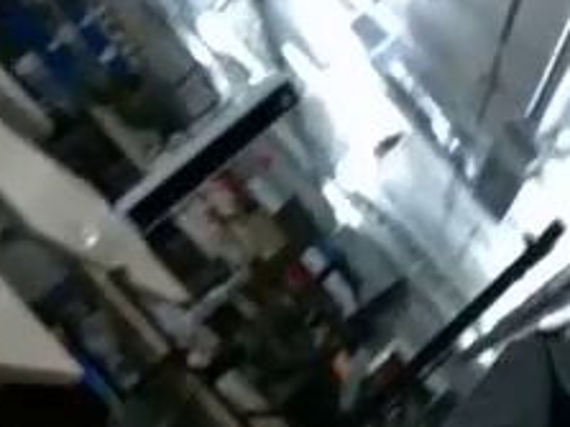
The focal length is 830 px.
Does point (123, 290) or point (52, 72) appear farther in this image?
point (52, 72)

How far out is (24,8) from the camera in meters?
4.890

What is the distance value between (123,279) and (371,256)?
2848 millimetres

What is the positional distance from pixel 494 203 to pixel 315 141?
4.109ft

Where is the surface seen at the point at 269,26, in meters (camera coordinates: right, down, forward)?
(-0.074, -1.226, 5.652)

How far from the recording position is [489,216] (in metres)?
5.317

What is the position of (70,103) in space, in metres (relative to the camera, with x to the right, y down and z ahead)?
(-1.129, -0.596, 4.922)

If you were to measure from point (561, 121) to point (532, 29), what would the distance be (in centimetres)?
58.1

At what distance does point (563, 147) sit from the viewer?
4623mm

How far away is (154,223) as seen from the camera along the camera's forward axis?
384.9 cm

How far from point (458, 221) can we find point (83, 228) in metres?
3.130

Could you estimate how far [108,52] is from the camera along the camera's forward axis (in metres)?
5.075

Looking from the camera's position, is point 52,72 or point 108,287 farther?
point 52,72

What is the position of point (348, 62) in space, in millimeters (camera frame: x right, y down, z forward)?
(437, -996, 5556)

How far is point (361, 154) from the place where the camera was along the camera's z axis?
5580 millimetres

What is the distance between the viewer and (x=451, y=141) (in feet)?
17.782

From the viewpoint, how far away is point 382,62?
550.6 cm

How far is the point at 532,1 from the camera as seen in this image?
159.69 inches

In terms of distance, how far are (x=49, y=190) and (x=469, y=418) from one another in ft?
9.412

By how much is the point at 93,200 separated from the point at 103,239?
23.65 inches
